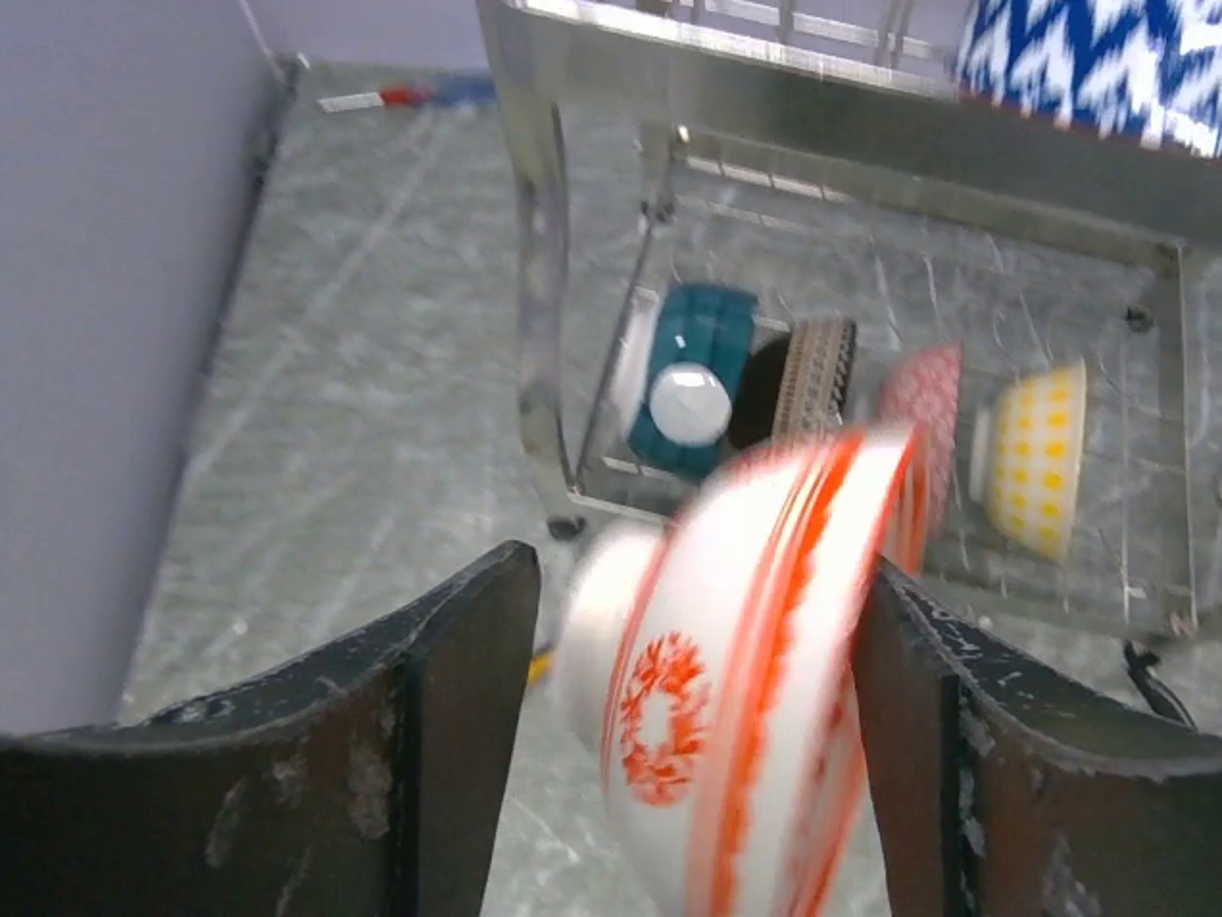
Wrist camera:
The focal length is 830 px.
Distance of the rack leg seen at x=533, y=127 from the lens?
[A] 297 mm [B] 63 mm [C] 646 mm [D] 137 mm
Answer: [A] 297 mm
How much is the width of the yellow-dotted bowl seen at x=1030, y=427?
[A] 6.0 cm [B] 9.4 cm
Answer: [A] 6.0 cm
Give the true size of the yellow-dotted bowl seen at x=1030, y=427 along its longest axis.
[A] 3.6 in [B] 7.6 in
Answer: [A] 3.6 in
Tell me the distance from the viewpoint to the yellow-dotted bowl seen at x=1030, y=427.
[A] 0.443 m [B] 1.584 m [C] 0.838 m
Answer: [A] 0.443 m
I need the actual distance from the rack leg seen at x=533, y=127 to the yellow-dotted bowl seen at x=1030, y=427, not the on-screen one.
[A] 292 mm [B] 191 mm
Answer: [A] 292 mm
